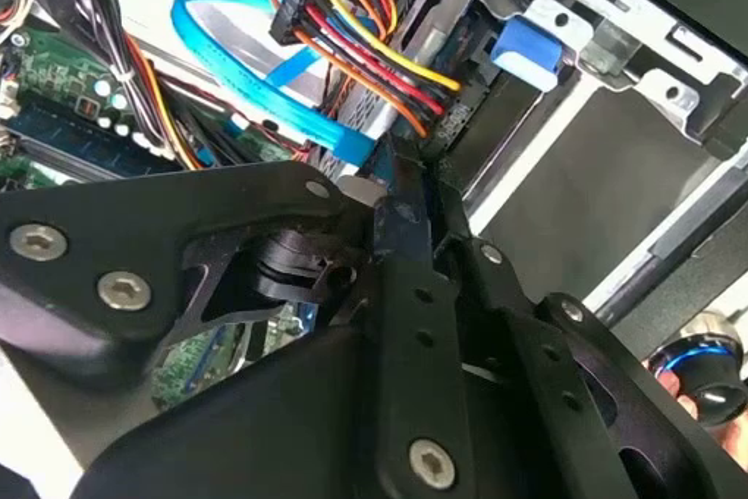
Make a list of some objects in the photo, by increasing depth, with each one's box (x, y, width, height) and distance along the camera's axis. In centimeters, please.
- blue plastic latch: [491, 18, 71, 74], 13.7 cm
- blue flat cable: [264, 47, 57, 40], 23.3 cm
- green circuit board: [10, 26, 282, 135], 28.4 cm
- green circuit board: [153, 302, 151, 107], 39.2 cm

